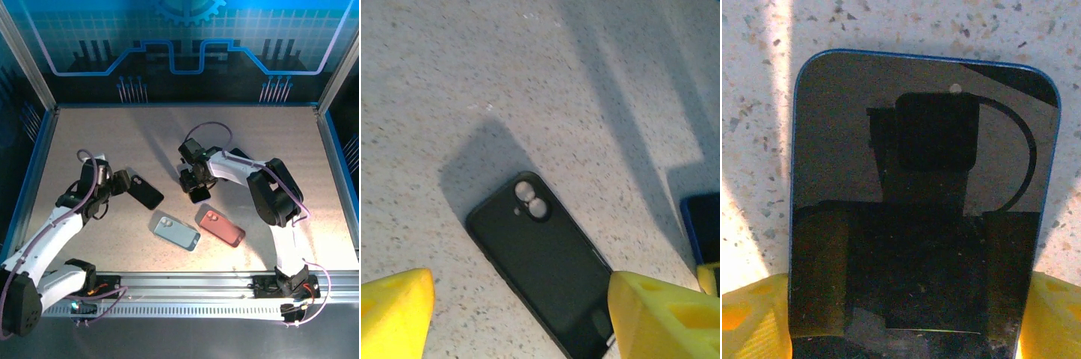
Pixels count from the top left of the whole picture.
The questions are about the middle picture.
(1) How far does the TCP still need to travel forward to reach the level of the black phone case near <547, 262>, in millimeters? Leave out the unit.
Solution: 110
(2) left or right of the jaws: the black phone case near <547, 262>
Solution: right
